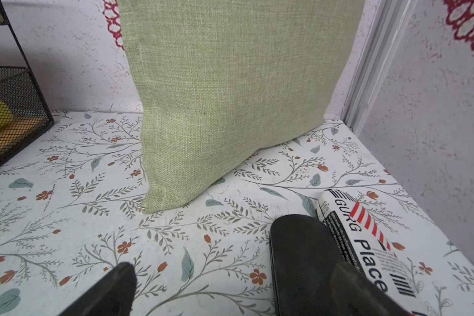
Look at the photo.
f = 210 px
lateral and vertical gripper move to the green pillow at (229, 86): left: 6 mm and up: 54 mm
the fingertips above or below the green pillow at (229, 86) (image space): below
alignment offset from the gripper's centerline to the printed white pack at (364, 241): right: 123 mm and down: 69 mm
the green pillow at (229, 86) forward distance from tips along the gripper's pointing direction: 145 mm
